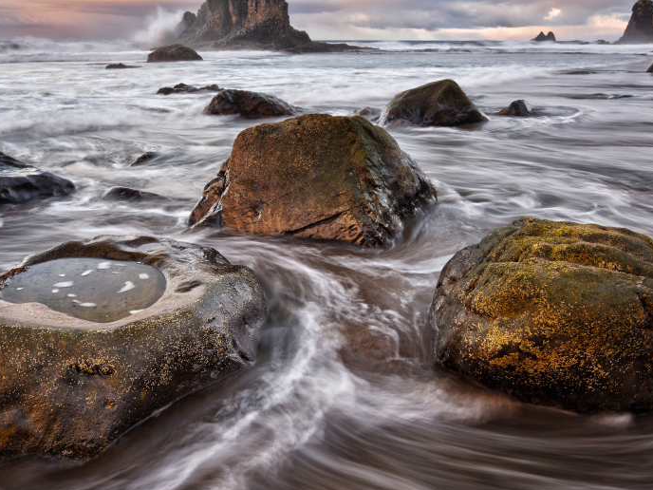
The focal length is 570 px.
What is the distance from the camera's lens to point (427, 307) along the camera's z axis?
3.52 meters

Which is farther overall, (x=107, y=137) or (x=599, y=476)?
(x=107, y=137)

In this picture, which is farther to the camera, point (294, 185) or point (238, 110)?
point (238, 110)

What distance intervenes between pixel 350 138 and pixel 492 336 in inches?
93.7

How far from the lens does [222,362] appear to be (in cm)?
270

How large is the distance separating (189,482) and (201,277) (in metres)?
1.09

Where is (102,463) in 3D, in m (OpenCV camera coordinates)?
(-0.86, 0.83, 2.24)

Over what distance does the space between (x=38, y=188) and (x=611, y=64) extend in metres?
32.1

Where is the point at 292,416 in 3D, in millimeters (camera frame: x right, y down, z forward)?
(-154, 764, 2645)

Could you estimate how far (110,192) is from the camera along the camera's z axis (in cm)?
590

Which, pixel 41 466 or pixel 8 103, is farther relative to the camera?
pixel 8 103

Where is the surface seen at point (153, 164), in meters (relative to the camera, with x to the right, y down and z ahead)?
(-2.32, -1.08, 7.57)

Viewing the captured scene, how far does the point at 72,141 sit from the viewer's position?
9.11m

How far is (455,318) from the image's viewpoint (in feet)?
9.45

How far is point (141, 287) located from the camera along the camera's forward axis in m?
2.95

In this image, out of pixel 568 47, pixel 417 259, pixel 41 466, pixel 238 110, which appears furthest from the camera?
pixel 568 47

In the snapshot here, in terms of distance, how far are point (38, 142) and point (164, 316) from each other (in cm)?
771

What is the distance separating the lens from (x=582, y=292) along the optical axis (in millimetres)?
2484

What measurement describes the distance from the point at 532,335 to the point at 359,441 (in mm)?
868

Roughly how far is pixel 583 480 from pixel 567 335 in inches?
21.5

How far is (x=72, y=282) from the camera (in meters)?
2.96

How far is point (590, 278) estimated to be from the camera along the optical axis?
8.35 ft

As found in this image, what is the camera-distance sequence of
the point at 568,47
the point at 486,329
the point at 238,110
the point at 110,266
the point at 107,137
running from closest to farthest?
1. the point at 486,329
2. the point at 110,266
3. the point at 107,137
4. the point at 238,110
5. the point at 568,47
